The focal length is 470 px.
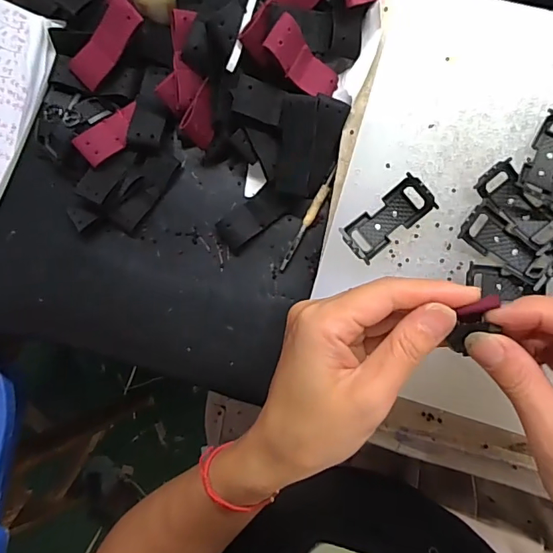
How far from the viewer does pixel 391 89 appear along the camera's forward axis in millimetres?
305

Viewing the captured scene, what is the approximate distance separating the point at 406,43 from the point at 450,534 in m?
0.37

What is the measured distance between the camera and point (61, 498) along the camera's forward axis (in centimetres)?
103.2

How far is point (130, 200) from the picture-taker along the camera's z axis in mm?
363

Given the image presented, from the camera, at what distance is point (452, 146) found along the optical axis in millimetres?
301

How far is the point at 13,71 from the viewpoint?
0.37m

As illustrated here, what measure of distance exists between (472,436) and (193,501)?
0.18 m

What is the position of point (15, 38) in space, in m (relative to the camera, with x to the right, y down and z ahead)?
(-0.204, -0.185, 0.370)

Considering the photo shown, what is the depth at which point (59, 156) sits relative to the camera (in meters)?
0.36

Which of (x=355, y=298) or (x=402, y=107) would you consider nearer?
(x=355, y=298)

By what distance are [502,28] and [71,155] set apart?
12.19 inches

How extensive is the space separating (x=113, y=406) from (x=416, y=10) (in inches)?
39.51

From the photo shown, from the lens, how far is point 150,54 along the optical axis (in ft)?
1.19

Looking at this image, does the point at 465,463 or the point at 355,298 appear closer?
the point at 355,298

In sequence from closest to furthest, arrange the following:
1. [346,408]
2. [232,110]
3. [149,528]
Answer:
[346,408] → [149,528] → [232,110]

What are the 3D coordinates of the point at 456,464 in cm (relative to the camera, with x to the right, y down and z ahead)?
(12.1, 12.7, 32.0)

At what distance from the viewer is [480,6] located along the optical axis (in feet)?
0.99

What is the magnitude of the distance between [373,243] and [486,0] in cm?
17.2

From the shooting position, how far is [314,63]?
329 mm

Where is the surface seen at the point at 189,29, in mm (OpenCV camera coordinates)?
(-60, -172, 331)

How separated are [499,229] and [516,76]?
0.322ft

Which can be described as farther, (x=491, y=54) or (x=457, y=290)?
(x=491, y=54)

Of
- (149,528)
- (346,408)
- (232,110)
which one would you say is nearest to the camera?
(346,408)
